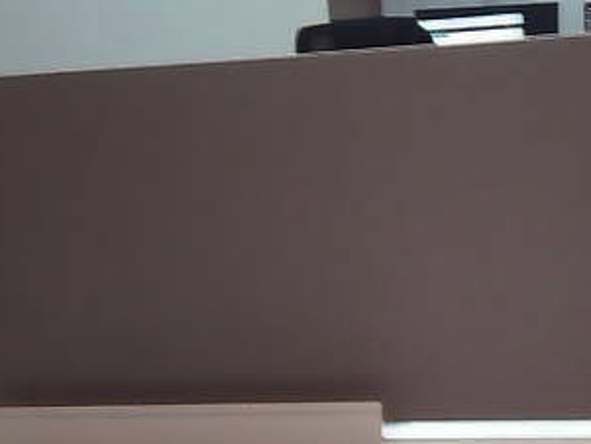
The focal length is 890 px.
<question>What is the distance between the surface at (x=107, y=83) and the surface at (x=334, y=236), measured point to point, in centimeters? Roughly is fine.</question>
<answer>about 23 cm</answer>
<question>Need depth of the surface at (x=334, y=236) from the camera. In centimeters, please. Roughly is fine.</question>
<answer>about 76 cm</answer>
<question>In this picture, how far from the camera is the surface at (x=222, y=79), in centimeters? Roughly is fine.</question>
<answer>about 75 cm</answer>
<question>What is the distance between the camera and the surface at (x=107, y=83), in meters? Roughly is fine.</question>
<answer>about 0.78 m</answer>
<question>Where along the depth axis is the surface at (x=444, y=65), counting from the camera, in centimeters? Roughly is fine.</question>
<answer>about 70 cm</answer>
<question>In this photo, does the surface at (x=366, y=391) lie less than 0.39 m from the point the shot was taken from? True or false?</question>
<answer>false</answer>
